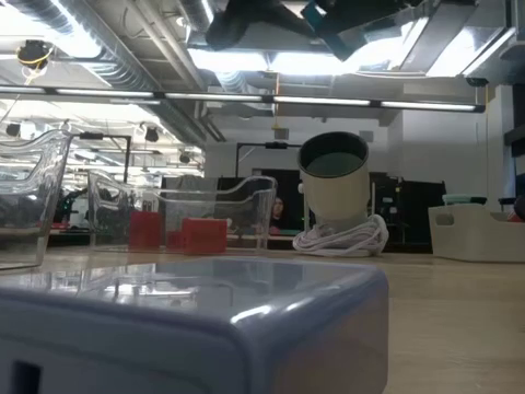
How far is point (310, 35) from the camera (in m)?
0.366
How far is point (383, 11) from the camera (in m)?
0.306
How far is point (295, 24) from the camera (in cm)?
35.9
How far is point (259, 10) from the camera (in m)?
0.352
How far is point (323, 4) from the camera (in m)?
0.346
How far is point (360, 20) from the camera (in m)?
0.318
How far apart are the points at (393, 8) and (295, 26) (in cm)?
10.8
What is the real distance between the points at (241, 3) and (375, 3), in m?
0.139
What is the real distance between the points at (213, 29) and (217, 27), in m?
0.004
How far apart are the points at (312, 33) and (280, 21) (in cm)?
3.4
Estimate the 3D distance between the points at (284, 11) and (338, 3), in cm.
7.3
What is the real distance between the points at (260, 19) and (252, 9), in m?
0.012
